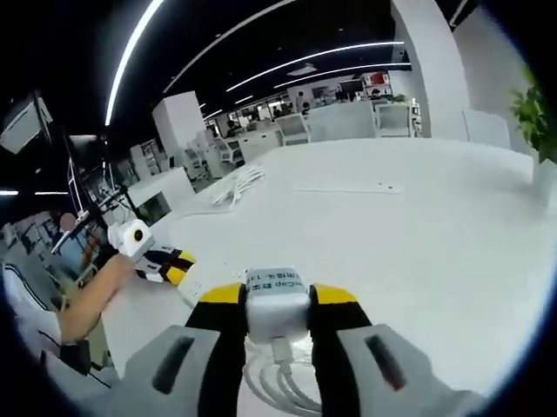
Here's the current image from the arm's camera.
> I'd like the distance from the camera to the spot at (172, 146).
384.4 cm
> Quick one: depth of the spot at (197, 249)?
36.2 cm
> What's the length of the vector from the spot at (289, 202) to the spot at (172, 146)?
454.5 cm
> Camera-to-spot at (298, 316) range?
8.7 cm
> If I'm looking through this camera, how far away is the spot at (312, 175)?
55.7 cm
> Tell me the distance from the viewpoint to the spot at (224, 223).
43.6 cm
